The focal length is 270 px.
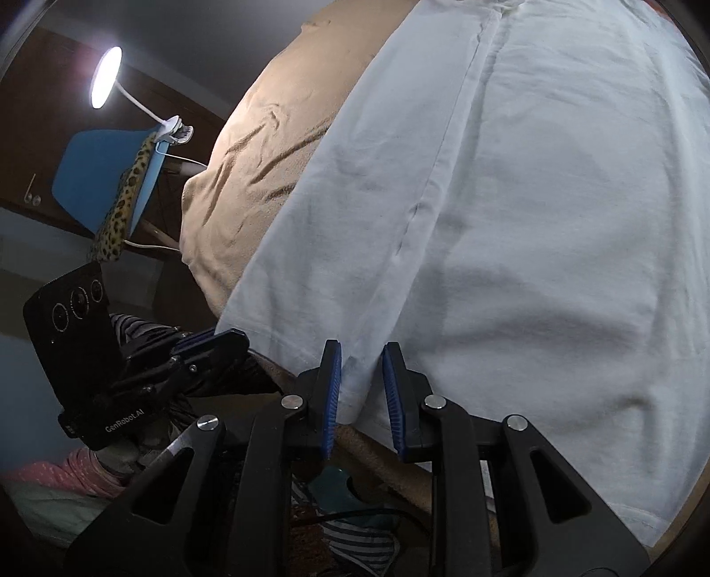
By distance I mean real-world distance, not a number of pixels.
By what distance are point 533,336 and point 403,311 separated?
0.210 ft

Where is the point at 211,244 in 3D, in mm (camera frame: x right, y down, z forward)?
(-163, -46, 270)

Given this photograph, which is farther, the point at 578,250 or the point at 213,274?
the point at 213,274

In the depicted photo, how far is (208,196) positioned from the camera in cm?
29.7

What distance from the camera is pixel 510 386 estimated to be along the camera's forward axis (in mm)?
101

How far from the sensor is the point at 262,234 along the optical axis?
0.216 meters

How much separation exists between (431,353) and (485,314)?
31mm

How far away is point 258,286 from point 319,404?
0.109 meters

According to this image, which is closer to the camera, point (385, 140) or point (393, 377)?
point (393, 377)

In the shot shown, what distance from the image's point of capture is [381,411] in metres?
0.126

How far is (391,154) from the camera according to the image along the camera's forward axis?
0.491 ft

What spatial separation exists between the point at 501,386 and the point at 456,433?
2.18 inches

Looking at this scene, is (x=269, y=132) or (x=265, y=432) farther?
(x=269, y=132)

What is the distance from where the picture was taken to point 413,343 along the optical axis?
12.7cm

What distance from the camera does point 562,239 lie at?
0.096 metres

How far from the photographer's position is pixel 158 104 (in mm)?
872

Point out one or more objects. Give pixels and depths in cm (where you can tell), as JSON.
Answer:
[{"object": "blue chair", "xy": [107, 178]}, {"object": "white shirt", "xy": [532, 221], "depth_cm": 10.4}, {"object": "desk lamp", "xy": [107, 77]}]

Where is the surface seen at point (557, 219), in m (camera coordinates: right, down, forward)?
(0.092, -0.031, 0.098)
